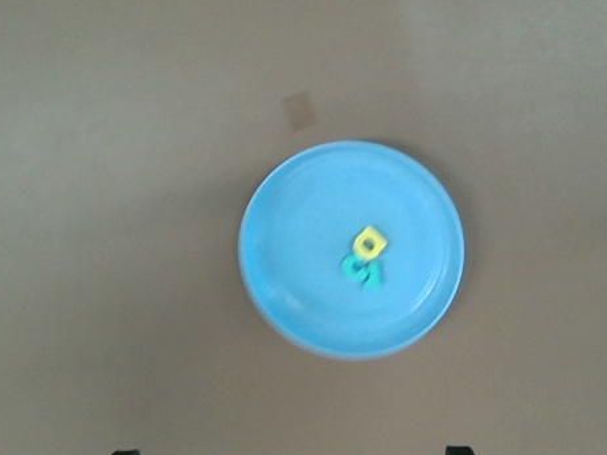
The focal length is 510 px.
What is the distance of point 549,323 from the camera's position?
1.497ft

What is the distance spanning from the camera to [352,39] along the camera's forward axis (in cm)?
43.2

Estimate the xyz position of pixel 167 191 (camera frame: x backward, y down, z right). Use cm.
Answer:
(-49.2, -3.3, -12.7)

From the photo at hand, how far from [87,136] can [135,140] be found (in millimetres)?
47

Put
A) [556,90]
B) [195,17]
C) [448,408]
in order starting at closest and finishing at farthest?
1. [556,90]
2. [195,17]
3. [448,408]

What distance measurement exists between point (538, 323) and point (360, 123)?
0.245 m

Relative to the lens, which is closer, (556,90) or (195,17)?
(556,90)

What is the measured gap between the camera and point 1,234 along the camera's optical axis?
534mm

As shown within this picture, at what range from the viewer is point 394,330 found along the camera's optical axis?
46.9 cm

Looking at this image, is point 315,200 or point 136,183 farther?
point 136,183

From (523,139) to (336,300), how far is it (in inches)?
8.50

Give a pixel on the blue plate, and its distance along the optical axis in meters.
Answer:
(300, 286), 0.481 meters

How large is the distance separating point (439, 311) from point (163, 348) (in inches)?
11.23

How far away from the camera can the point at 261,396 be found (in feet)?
1.727

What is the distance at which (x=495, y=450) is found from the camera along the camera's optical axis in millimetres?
495

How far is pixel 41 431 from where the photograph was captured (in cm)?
58.8

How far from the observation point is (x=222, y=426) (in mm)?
543

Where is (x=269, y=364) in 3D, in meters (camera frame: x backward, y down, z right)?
(-0.516, 0.140, -0.035)
